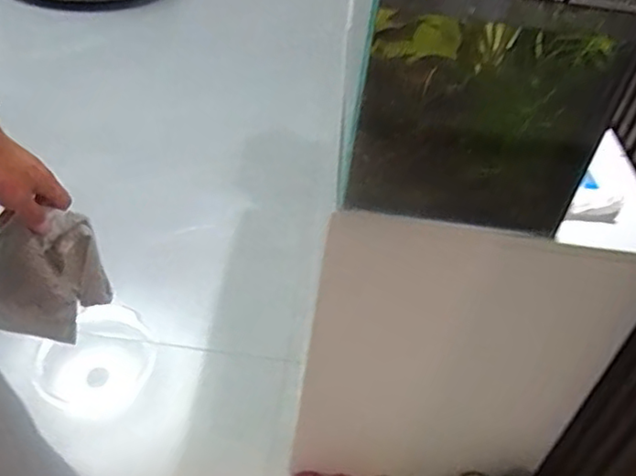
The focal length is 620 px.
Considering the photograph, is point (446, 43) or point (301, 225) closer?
point (446, 43)

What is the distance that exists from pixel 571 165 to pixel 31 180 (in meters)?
0.64

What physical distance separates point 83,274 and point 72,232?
65 millimetres

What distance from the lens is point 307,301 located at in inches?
68.08

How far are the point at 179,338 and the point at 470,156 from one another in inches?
40.39

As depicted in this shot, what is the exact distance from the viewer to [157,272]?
1.78 meters

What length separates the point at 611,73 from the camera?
0.70 metres

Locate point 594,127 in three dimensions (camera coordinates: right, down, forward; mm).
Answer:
(336, -135, 753)

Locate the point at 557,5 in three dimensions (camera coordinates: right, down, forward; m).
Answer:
(0.255, -0.249, 0.657)

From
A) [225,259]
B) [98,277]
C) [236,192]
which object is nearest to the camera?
[98,277]

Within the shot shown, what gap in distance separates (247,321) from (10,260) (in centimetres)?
99.5

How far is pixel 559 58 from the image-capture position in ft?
2.38

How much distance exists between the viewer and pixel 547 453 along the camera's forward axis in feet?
3.88

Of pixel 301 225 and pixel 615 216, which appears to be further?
pixel 301 225

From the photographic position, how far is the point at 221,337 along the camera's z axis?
1.62 m

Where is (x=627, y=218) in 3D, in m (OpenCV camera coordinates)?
(0.452, -0.028, 0.908)

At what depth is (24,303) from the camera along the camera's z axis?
72.1 cm

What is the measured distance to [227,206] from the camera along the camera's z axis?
1.97 meters

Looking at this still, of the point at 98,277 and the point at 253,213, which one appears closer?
the point at 98,277

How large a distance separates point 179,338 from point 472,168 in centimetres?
102.5

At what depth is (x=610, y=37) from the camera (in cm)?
66.5

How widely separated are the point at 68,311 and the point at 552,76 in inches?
25.81

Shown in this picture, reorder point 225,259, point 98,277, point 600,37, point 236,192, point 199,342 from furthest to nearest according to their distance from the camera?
point 236,192 → point 225,259 → point 199,342 → point 98,277 → point 600,37
